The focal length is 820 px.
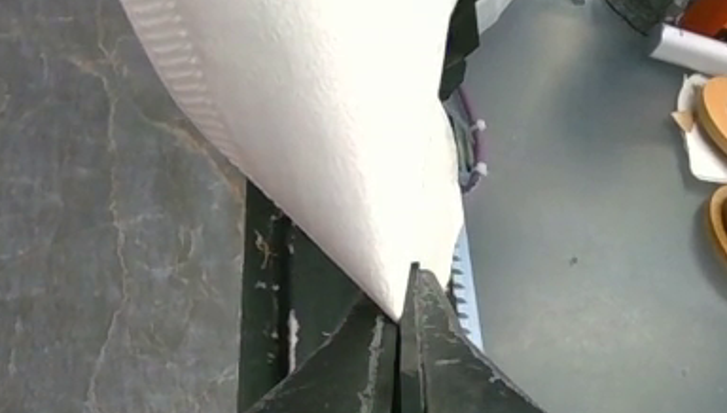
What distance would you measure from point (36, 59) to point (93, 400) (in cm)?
22.2

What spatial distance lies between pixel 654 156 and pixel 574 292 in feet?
0.658

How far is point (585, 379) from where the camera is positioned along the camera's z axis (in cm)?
54.0

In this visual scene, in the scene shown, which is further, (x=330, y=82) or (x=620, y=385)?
(x=620, y=385)

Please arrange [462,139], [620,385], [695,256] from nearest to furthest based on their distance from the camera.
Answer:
1. [620,385]
2. [462,139]
3. [695,256]

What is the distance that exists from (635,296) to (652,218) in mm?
91

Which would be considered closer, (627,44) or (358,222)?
(358,222)

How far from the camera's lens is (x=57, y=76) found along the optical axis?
51.1cm

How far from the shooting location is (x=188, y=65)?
0.102 m

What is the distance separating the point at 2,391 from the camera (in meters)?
0.398

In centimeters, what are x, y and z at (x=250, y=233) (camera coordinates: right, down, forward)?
(-6.9, 1.7, 51.1)

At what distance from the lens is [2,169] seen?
1.516 feet

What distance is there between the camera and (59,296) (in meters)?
0.434

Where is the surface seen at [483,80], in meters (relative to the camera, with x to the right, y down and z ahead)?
(0.101, -0.105, 0.676)

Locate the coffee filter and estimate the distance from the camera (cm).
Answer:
(315, 48), 9.8 cm

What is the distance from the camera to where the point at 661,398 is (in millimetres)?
555

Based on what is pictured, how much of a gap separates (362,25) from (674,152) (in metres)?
0.691

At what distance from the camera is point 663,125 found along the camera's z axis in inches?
29.38
